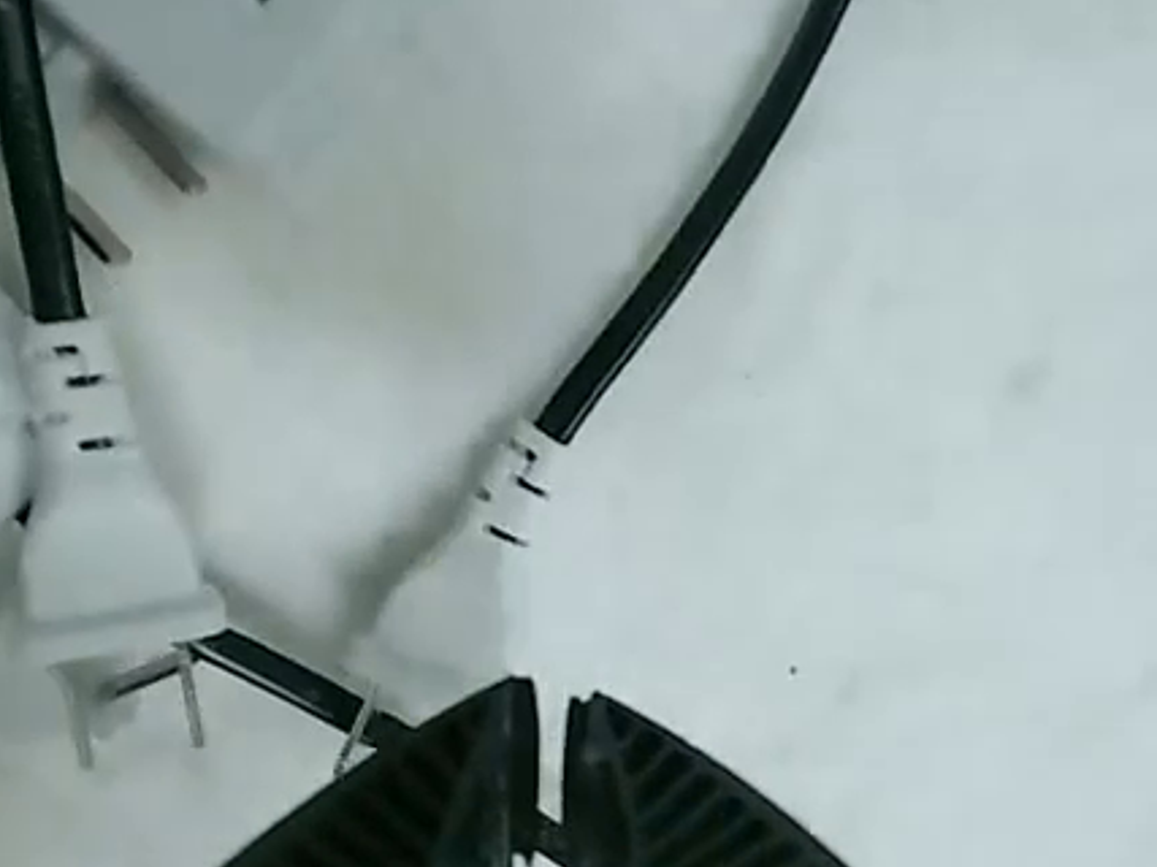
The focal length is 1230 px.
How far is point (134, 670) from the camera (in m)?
0.173
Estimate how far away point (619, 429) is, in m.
0.161
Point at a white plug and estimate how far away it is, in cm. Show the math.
Pixel: (115, 586)
Opposite edges: (110, 341), (124, 655)
Span in pixels = sqrt((124 - 110)^2 + (655 - 341)^2) = 314 px
Physical span: about 3.7 cm
Distance from the camera = focal length * physical span / span in pixels = 1230 * 3.7 / 314 = 14.5 cm
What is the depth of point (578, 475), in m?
0.164
